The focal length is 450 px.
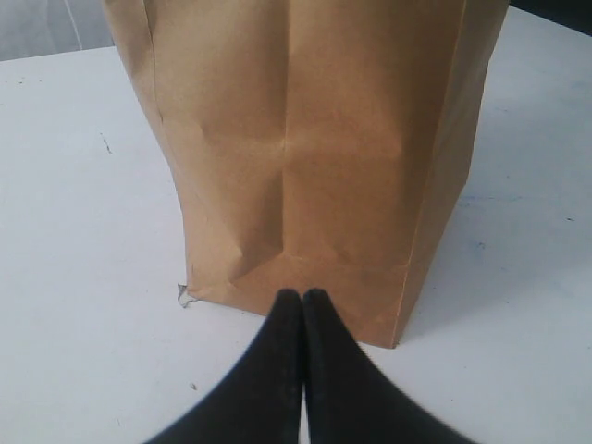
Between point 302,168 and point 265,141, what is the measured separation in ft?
0.082

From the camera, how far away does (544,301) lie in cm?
33.1

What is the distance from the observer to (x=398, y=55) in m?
0.212

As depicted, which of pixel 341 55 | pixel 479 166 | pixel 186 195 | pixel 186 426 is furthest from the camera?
pixel 479 166

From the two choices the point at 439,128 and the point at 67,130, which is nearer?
the point at 439,128

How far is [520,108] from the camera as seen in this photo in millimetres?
562

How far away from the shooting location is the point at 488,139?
1.669 feet

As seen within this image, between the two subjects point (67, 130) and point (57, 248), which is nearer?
point (57, 248)

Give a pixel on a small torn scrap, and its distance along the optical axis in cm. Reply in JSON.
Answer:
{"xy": [181, 293], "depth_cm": 32.5}

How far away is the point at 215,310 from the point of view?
315mm

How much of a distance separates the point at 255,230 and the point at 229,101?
0.250 ft

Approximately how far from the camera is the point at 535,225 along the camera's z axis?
397mm

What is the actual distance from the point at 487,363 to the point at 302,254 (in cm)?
13.6

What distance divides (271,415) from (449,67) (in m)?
0.190

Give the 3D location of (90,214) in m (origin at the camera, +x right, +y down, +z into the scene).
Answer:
(-0.174, 0.011, 0.391)

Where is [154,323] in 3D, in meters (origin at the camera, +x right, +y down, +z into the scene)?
(-0.093, 0.081, 0.304)

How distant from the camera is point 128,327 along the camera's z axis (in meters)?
0.300

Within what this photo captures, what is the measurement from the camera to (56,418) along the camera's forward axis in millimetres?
249
